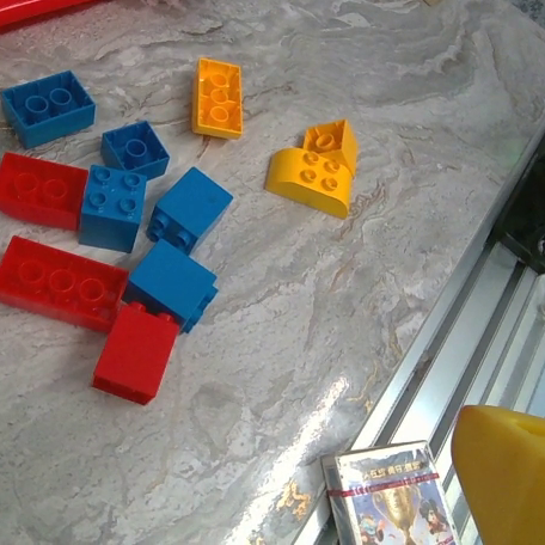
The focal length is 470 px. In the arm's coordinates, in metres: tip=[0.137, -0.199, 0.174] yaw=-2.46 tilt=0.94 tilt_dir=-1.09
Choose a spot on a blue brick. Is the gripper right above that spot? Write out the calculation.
Blue brick: at (50, 108)
Going straight down, the gripper lands at: (130, 469)
Error right in the picture ~ -0.068 m
Error up in the picture ~ 0.206 m
Picture right, in the arm's axes = (cos(yaw), sin(yaw)) = (cos(-2.46), sin(-2.46)) = (-0.777, -0.630)
Picture up, in the arm's axes = (-sin(yaw), cos(yaw)) = (0.630, -0.777)
Move = error right * picture right + error up * picture up = -0.068 * (-0.777, -0.630) + 0.206 * (0.630, -0.777) = (0.183, -0.117) m
Target = tip + move = (0.137, -0.199) + (0.183, -0.117) = (0.320, -0.316) m
Distance to move = sqrt(0.183**2 + (-0.117)**2) = 0.217 m
Lined up (within 0.02 m)? 0.217 >= 0.02, so no
